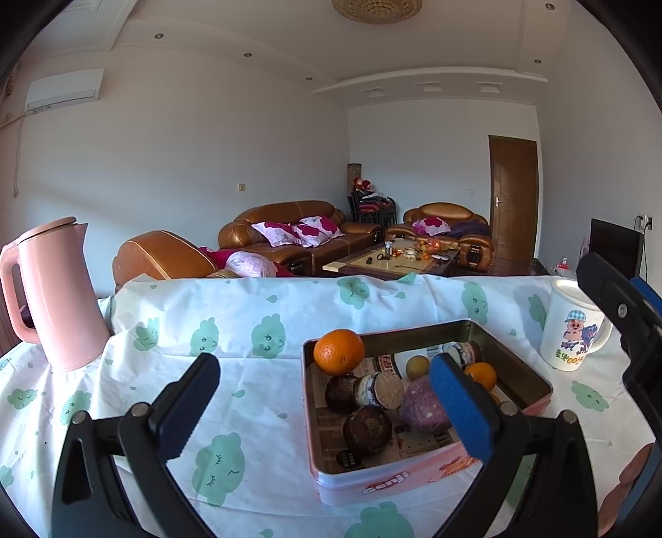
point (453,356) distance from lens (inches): 9
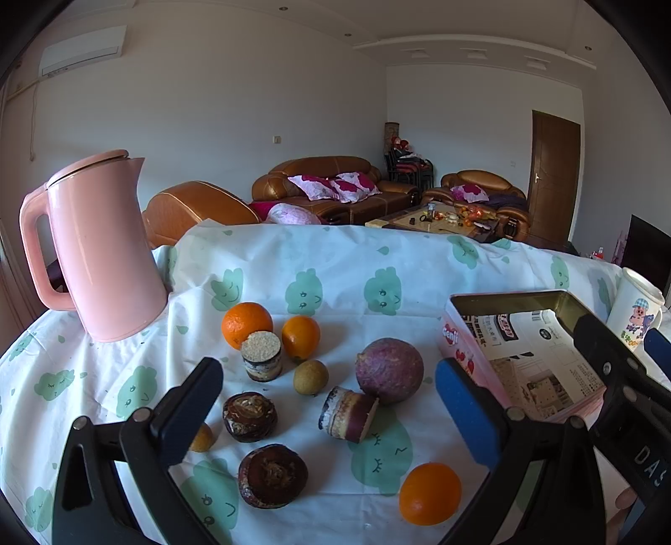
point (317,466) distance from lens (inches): 5
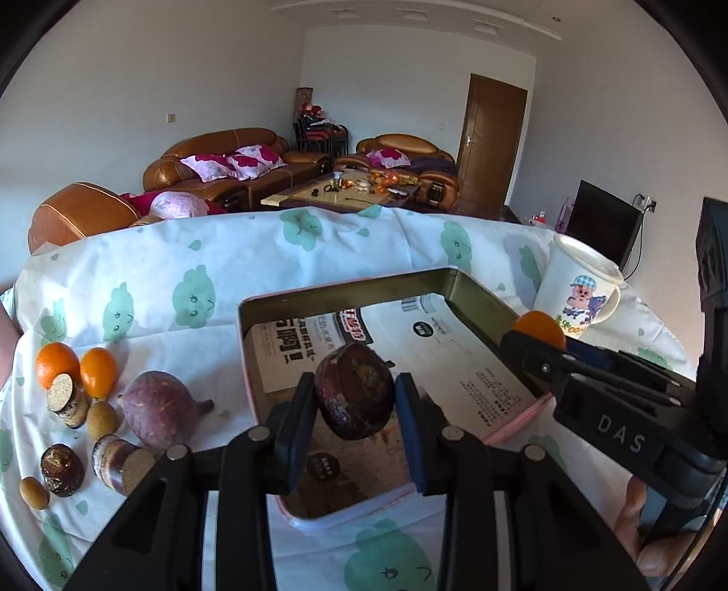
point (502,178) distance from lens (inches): 140
